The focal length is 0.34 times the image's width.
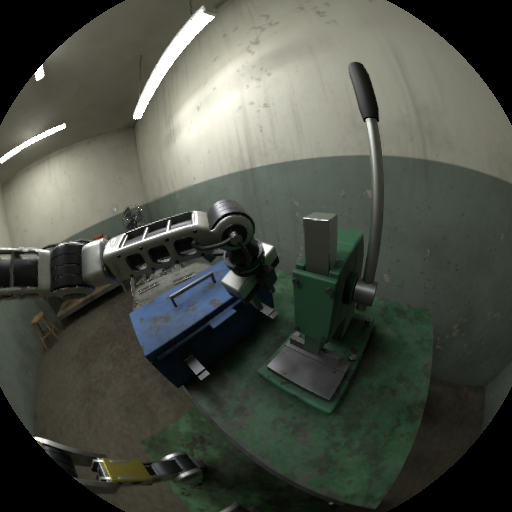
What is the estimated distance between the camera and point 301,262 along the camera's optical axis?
0.223 m

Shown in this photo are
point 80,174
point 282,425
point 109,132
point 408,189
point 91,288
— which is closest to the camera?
point 91,288

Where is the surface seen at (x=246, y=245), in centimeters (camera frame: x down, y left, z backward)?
(-1.5, 1.4, -24.9)

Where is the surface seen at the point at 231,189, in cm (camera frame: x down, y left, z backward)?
(-42.8, 15.8, -105.3)

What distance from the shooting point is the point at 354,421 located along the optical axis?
19.2 centimetres

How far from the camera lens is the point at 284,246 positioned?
0.961 metres

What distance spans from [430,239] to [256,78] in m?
1.091

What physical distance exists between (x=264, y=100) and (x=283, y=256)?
871 mm

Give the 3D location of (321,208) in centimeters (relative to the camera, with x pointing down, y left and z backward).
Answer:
(-21.2, -29.2, -71.5)

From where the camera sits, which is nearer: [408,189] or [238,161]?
[408,189]

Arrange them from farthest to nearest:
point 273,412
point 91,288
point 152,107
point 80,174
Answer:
1. point 80,174
2. point 152,107
3. point 273,412
4. point 91,288

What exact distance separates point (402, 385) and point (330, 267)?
1.239ft

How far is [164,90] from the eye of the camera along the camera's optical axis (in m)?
1.048

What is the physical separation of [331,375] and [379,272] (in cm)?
55.6

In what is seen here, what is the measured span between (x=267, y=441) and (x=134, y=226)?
9.101ft

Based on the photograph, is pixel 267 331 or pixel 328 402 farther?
pixel 267 331

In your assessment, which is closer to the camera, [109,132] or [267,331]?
[267,331]

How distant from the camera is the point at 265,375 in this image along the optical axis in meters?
0.326

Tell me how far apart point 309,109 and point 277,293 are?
2.566ft

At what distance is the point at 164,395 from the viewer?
2.585 feet

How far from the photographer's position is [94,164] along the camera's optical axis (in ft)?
5.549

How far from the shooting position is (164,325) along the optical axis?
343 millimetres

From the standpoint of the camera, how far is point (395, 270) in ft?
1.872
